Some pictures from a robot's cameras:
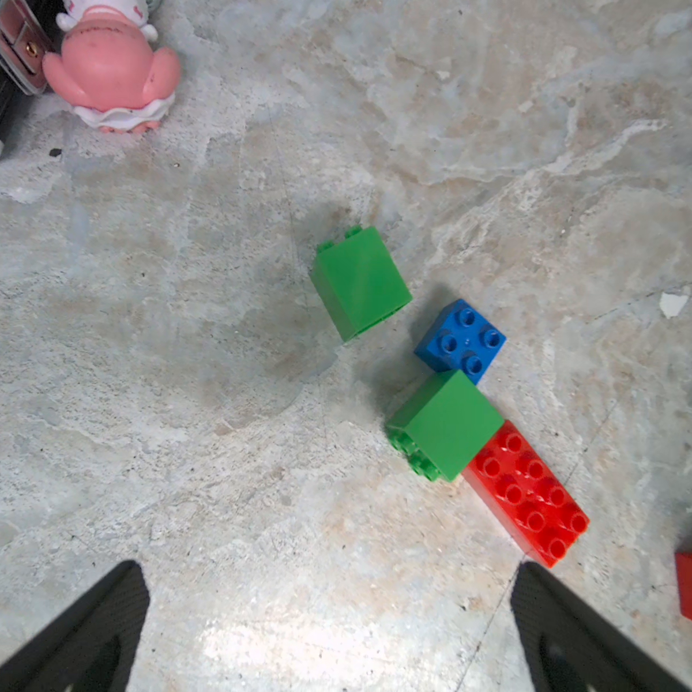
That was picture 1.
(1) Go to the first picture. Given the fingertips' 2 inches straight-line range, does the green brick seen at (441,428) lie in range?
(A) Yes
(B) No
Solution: B
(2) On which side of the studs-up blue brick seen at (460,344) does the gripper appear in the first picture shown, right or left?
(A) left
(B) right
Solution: A
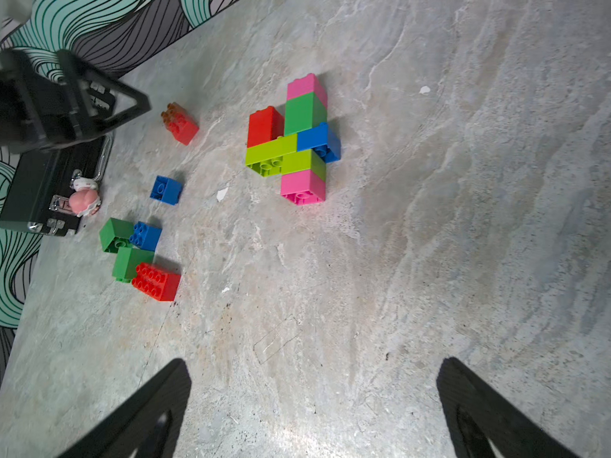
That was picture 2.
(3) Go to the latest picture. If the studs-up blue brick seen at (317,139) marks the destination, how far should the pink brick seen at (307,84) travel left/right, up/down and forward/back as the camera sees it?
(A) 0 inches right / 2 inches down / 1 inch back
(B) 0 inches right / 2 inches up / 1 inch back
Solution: A
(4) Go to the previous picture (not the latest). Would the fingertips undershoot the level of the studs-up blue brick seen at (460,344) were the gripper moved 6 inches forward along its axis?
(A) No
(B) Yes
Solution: A
